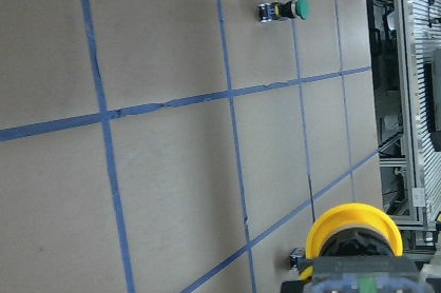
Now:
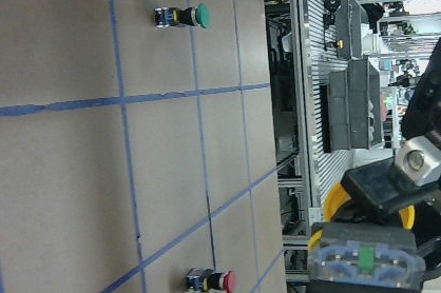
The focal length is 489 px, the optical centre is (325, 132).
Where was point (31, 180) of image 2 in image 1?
[153, 171]
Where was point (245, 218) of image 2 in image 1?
[346, 200]
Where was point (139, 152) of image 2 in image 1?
[246, 141]
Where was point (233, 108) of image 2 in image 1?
[334, 93]
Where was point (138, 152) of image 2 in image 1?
[245, 141]
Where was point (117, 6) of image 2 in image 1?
[224, 7]
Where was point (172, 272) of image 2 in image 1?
[277, 251]
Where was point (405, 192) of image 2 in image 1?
moved
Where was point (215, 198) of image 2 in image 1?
[317, 182]
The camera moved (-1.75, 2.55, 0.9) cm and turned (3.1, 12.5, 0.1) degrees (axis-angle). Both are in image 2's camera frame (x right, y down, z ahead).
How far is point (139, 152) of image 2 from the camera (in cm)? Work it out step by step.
Match in image 1: (246, 141)
Lens distortion: small
With the camera's turn undone = (246, 141) rotated by (-3.1, -12.5, -0.1) degrees = (130, 169)
Shift in y = 169 - 152 = 17 px
Pixels from centre = 169 - 132 = 37 px
Depth = (focal length * move down - pixels from centre * move ahead) / shift = (489 * 2.55 - 37 * 0.9) / 17 = (1246.95 - 33.3) / 17 = 1213.65 / 17 = 71.4 cm
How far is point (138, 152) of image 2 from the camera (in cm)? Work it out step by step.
Match in image 1: (245, 141)
Lens distortion: small
With the camera's turn undone = (245, 141) rotated by (-3.1, -12.5, -0.1) degrees = (129, 169)
Shift in y = 169 - 152 = 17 px
Pixels from centre = 169 - 132 = 37 px
Depth = (focal length * move down - pixels from centre * move ahead) / shift = (489 * 2.55 - 37 * 0.9) / 17 = (1246.95 - 33.3) / 17 = 1213.65 / 17 = 71.4 cm
